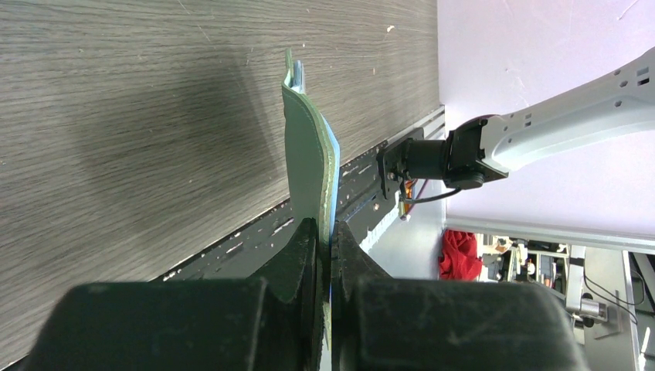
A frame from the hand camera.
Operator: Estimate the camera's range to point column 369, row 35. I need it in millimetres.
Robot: 420mm, roughly.
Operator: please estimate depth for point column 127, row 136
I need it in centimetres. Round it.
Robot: Estimated at 18cm.
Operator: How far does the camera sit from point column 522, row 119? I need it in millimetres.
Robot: I'd say 391mm.
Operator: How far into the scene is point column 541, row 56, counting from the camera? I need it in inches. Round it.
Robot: Looks like 25in.
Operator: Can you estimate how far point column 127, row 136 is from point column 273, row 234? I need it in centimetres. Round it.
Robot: I get 14cm.
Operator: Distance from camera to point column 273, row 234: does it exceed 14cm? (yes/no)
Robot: Yes.
